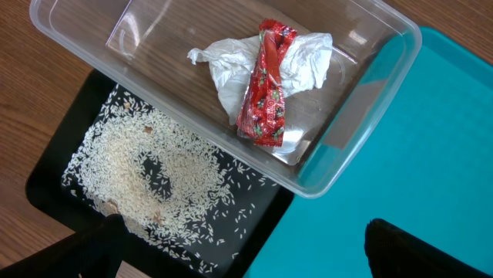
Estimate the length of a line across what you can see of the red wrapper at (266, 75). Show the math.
Real size ≈ 13.2 cm
Opposite edges: (258, 144), (273, 20)
Size in pixels = √((273 − 258)² + (144 − 20)²) = 125 px
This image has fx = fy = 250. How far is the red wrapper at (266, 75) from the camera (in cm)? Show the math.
Distance from the camera = focal length × real size / size in pixels = 250 × 13.2 / 125 = 26.4 cm
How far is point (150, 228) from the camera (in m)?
0.323
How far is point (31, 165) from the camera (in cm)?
32.1
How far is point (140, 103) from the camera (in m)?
0.315
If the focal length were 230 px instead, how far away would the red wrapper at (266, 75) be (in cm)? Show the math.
Distance from the camera = focal length × real size / size in pixels = 230 × 13.2 / 125 = 24.3 cm
